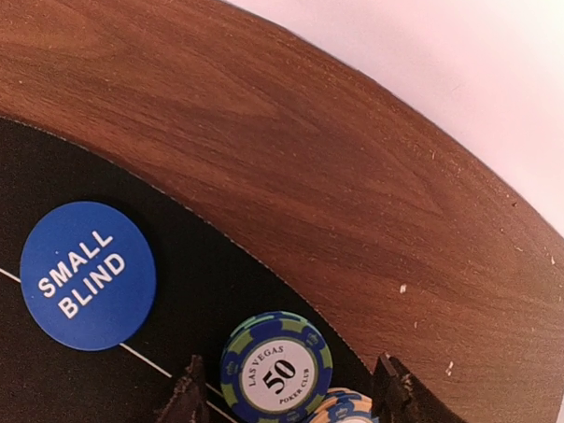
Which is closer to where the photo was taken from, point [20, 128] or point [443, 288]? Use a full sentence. The nearer to the camera, of point [20, 128] and point [443, 288], is point [20, 128].
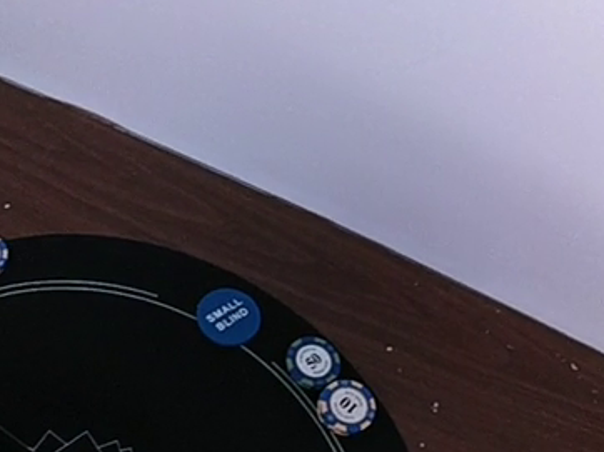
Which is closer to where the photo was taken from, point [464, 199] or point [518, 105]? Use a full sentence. The nearer to the camera, of point [464, 199] and point [518, 105], is point [518, 105].
